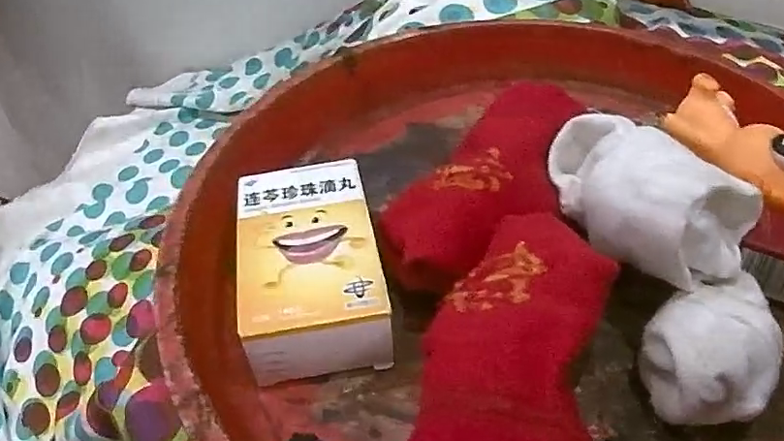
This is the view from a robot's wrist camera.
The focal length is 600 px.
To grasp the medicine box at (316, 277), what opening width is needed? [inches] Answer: The medicine box at (316, 277) is roughly 2.0 inches across.
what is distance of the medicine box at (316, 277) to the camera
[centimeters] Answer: The z-distance from the camera to the medicine box at (316, 277) is 19.6 centimeters.
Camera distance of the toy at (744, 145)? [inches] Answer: The camera sees the toy at (744, 145) at a depth of 9.3 inches.
